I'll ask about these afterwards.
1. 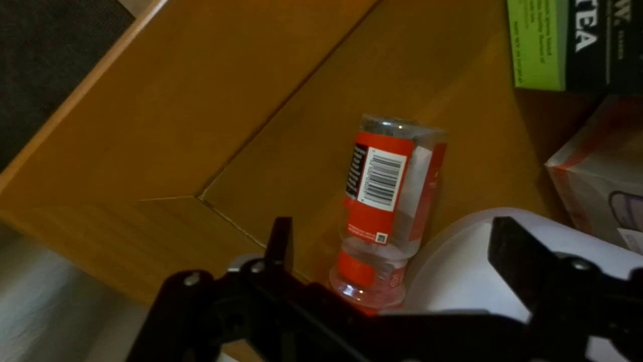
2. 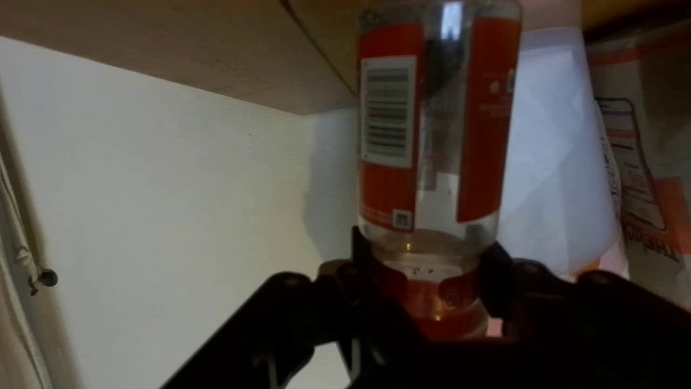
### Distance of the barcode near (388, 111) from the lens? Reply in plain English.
It's roughly 13 centimeters from the lens.

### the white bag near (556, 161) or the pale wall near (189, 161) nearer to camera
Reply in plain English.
The white bag is nearer the lens.

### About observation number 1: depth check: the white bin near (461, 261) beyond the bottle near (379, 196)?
Yes

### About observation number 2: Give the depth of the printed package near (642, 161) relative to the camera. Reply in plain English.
It's about 28 centimeters away.

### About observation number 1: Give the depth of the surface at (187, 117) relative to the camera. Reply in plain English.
22 centimeters.

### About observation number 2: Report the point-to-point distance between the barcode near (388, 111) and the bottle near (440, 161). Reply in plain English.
approx 2 centimeters

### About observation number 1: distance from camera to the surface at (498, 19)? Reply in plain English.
The depth is 24 centimeters.

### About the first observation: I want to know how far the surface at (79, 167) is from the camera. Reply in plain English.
About 21 centimeters from the camera.

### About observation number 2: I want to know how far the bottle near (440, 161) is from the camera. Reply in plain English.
It's roughly 13 centimeters from the lens.

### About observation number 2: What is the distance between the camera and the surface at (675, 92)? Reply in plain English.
Estimated at 25 centimeters.

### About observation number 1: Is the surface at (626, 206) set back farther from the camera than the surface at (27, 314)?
No

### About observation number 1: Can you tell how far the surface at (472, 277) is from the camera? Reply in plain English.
23 centimeters or so.

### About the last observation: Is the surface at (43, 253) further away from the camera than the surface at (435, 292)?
Yes

